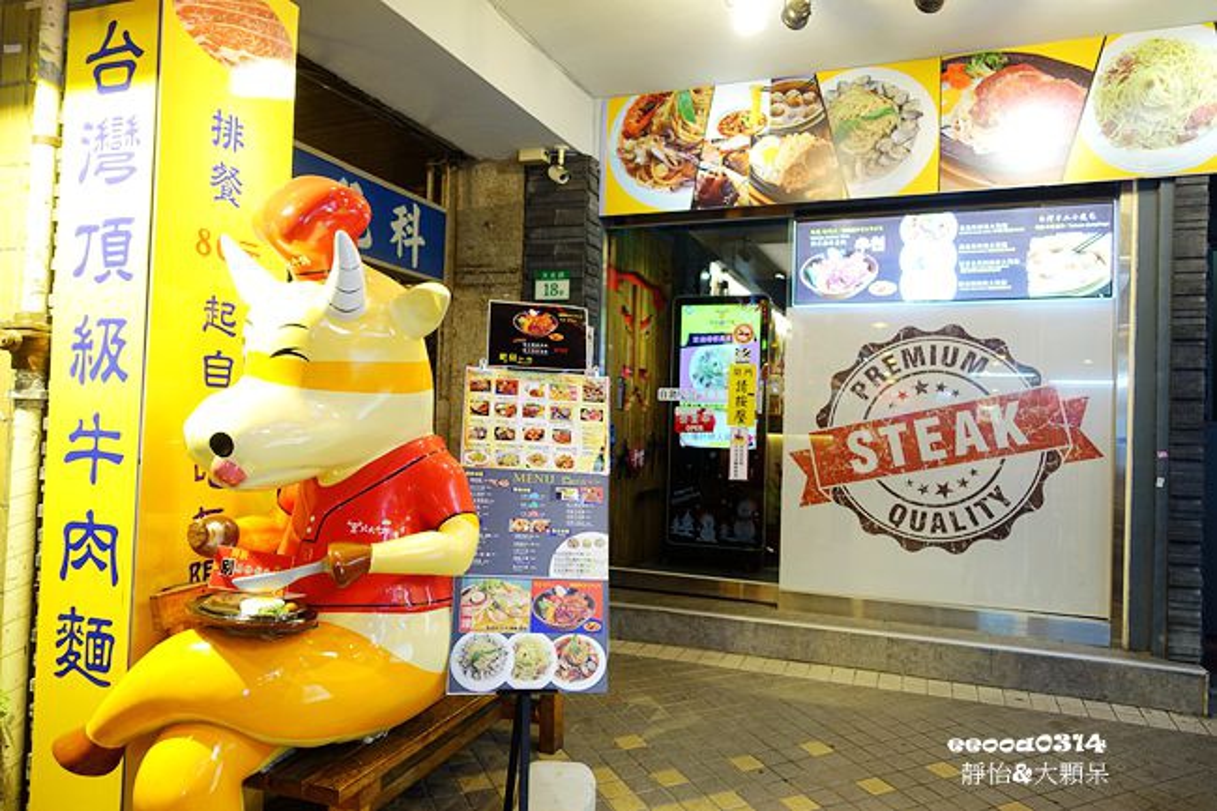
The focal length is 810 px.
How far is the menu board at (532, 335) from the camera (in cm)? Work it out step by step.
Edge pixels: (487, 333), (590, 339)
Real size ≈ 30.6 cm
Size in the image = √((590 − 487)² + (339 − 333)²) = 103 px
Depth = focal length × real size ÷ size in the image = 810 × 30.6 ÷ 103 = 240.6 cm
